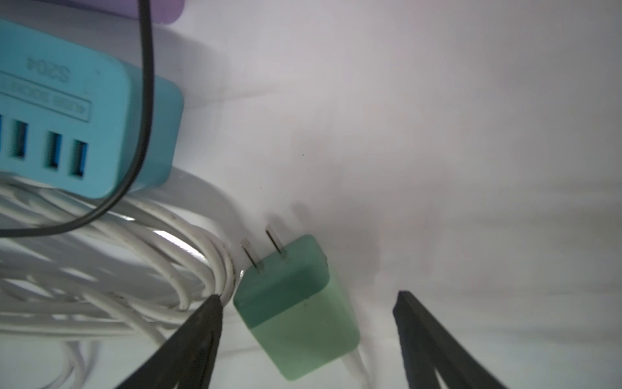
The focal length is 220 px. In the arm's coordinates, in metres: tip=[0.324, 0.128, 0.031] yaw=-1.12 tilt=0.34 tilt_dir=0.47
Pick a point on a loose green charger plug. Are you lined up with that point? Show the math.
Loose green charger plug: at (296, 310)
Going straight down, the gripper lands at: (305, 310)
Offset right in the picture ≈ -0.003 m
Offset up in the picture ≈ 0.008 m
Picture right, in the arm's axes = (cos(yaw), sin(yaw)) = (cos(-1.12), sin(-1.12)) = (0.436, -0.900)
Picture up, in the arm's axes = (-sin(yaw), cos(yaw)) = (0.900, 0.436)
Move = offset right · picture right + offset up · picture up = -0.003 · (0.436, -0.900) + 0.008 · (0.900, 0.436) = (0.006, 0.006) m
Target = tip + move = (0.324, 0.128) + (0.006, 0.006) = (0.330, 0.134) m
Length of the move = √(0.006² + 0.006²) = 0.008 m
Lined up (within 0.02 m)? 0.008 < 0.02, so yes
